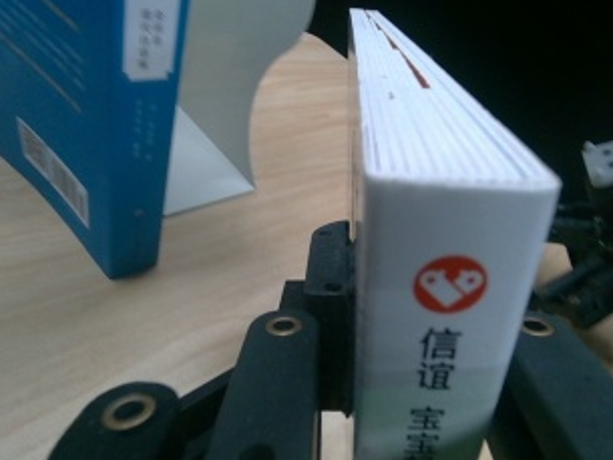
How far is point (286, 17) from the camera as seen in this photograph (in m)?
0.263

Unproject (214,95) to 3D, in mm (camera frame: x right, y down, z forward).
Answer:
(-70, -102, 338)

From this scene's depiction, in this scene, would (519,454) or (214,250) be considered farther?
(214,250)

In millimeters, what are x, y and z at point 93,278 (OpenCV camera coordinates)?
(-114, 26, 243)

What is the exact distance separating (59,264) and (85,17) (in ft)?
0.442

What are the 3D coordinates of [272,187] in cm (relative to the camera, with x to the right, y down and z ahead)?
(-2.6, -3.3, 34.3)

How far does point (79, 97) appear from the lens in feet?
0.617

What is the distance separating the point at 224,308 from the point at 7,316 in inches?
4.00

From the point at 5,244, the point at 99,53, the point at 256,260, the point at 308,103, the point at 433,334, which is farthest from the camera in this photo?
the point at 308,103

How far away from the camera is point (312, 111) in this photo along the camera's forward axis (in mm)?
451

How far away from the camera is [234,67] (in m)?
0.313

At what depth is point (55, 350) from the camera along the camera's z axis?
210 mm

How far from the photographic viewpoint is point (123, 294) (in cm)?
24.1

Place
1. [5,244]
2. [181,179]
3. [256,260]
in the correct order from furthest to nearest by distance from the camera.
[181,179] → [256,260] → [5,244]

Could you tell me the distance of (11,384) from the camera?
195 mm

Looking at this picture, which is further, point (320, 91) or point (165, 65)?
point (320, 91)

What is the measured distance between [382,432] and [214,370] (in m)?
0.177

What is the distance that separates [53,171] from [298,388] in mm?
231

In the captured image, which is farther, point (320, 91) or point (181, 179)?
point (320, 91)

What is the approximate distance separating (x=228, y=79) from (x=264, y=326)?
28.2 cm

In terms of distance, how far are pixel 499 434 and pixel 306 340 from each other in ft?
0.112

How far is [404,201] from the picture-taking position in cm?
4.5

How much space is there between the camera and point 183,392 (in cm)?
21.4
